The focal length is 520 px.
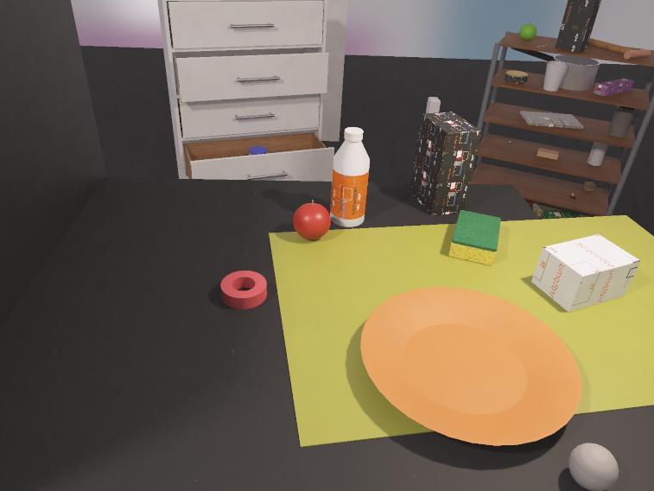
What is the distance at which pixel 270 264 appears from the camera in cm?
78.6

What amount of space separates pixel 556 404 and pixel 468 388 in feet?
0.30

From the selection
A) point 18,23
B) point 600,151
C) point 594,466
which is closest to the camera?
point 594,466

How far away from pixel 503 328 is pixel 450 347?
0.08 meters

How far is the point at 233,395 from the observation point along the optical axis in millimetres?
572

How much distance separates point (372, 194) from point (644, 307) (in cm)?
48.6

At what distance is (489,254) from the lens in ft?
2.62

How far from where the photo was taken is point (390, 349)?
629 mm

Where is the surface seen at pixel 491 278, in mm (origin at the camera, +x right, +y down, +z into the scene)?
(248, 50, 780)

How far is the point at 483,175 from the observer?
2354mm

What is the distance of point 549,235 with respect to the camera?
0.90 metres

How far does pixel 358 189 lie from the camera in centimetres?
85.3

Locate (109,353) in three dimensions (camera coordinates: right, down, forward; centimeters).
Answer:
(-26.1, 13.0, 61.5)

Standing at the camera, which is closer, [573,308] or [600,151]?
[573,308]

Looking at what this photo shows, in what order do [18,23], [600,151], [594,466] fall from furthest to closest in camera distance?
[600,151] > [18,23] > [594,466]

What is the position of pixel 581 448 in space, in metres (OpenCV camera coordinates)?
(0.244, 0.194, 0.494)

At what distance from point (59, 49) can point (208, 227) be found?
1.172 ft

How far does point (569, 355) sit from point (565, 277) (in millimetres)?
139

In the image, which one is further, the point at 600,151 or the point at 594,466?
the point at 600,151

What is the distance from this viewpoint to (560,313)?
0.72 meters

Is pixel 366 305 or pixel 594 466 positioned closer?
pixel 594 466

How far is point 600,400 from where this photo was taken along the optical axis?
590mm

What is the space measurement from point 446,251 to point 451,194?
0.13m
